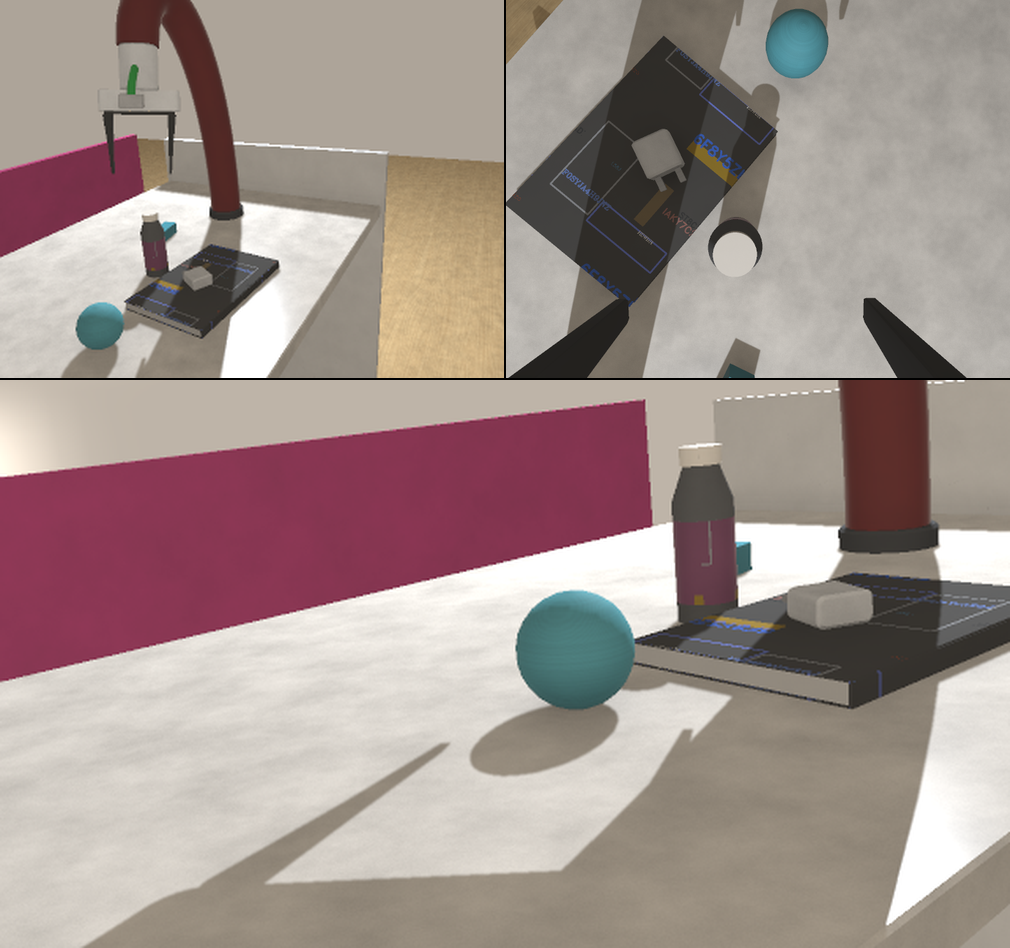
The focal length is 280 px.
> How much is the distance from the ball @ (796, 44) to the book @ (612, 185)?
23.7 cm
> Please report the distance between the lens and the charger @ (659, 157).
28.2 cm
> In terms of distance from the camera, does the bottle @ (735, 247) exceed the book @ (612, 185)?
no
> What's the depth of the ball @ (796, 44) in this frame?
27.3 cm
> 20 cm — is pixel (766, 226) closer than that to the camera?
no
